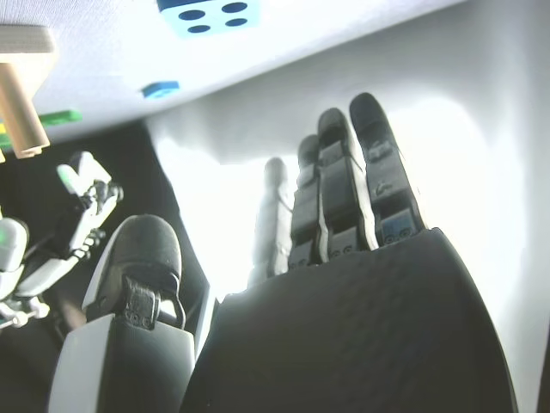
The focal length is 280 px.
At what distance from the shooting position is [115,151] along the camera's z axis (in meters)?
0.649

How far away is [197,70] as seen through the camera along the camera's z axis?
269 mm

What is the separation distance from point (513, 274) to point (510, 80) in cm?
20.0

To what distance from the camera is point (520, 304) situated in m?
0.319

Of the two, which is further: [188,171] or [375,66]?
[188,171]

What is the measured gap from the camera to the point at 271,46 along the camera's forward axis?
238 mm

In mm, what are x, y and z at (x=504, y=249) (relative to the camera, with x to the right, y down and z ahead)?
(227, 32, 304)

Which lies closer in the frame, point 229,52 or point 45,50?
point 45,50

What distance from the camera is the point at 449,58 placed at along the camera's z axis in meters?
0.266

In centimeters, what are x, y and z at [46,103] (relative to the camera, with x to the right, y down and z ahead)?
(-22.1, -10.4, 24.8)

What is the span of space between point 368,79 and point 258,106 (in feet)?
0.530

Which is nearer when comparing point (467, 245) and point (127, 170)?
point (467, 245)

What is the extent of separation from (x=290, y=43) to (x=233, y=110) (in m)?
0.207

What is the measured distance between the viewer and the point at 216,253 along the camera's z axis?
0.615m

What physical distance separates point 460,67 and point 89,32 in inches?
11.43

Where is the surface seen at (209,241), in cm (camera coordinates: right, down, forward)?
(-18.3, 4.6, 60.8)

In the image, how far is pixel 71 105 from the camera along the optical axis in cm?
27.7

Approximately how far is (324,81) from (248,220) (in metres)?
0.278

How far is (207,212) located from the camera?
22.56 inches

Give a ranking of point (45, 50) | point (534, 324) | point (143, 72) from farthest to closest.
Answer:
point (534, 324) > point (143, 72) > point (45, 50)

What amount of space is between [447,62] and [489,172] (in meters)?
0.115

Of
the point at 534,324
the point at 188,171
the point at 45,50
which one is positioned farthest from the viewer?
the point at 188,171

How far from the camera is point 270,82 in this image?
378 millimetres
